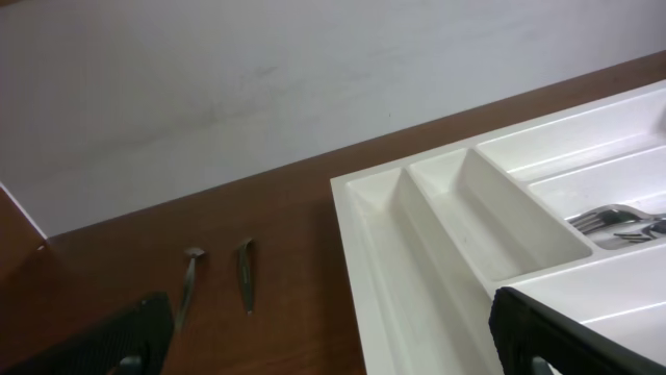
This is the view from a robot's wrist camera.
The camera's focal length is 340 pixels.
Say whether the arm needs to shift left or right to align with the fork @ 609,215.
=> Right.
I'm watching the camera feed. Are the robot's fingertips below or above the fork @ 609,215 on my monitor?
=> Below.
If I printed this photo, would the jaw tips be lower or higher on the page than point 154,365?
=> Higher.
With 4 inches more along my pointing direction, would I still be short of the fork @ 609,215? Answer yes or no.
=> Yes.
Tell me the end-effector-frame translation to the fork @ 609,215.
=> 10.1 inches to the right, 3.5 inches down, 7.9 inches forward.
